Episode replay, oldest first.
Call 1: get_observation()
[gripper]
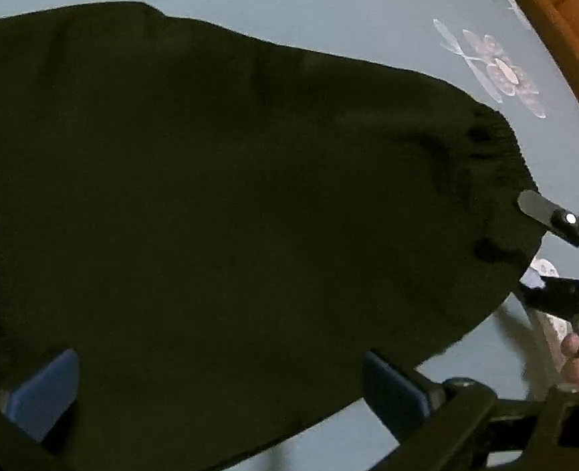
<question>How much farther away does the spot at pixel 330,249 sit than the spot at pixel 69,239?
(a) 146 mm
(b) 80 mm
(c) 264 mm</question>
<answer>(b) 80 mm</answer>
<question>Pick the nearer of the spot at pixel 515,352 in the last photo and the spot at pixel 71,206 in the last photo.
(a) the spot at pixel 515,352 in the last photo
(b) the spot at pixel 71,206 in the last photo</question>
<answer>(b) the spot at pixel 71,206 in the last photo</answer>
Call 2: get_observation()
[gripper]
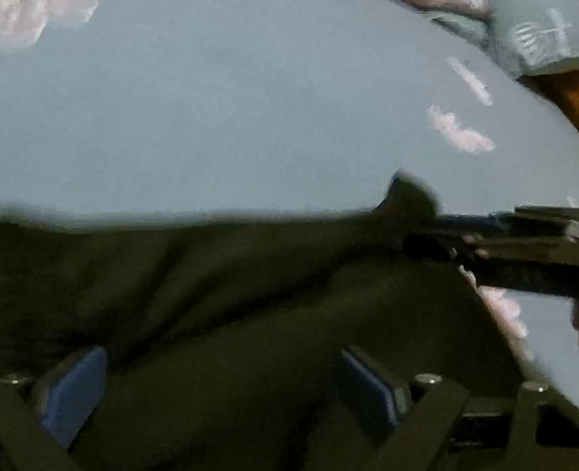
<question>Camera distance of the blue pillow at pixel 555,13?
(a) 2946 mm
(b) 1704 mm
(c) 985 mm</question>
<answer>(c) 985 mm</answer>
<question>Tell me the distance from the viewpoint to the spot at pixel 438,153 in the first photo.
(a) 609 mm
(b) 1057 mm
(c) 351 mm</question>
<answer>(c) 351 mm</answer>
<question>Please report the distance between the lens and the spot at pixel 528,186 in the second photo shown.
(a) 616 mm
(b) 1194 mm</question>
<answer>(a) 616 mm</answer>
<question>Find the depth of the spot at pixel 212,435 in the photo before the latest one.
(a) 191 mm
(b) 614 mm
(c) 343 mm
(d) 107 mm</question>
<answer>(a) 191 mm</answer>
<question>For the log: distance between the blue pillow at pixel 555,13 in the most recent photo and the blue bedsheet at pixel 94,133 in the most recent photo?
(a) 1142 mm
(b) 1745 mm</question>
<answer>(a) 1142 mm</answer>
